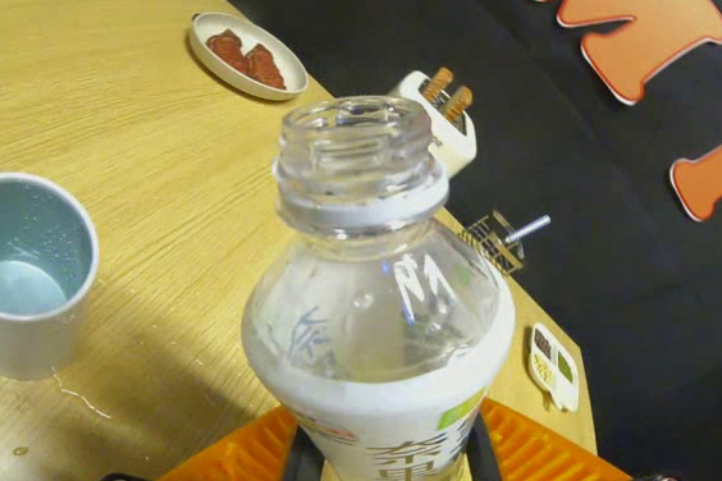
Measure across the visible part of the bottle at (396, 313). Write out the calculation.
Physical span ≈ 6.0 cm
Endpoints: (256, 284), (512, 337)
Apparent span = √((512 - 256)² + (337 - 284)²) = 261 px
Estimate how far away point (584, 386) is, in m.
0.662
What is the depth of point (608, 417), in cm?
88.4
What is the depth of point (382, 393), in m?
0.076
